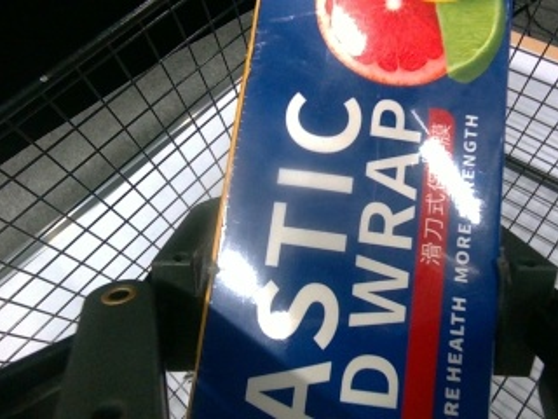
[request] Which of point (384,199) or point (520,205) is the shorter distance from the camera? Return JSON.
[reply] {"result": "point (384,199)"}
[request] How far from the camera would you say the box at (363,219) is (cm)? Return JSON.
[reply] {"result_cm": 6}
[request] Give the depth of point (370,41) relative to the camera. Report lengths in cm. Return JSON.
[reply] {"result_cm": 7}
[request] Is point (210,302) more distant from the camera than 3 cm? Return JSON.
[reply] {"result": true}
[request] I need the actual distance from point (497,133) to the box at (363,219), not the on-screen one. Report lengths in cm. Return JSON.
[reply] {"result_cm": 3}
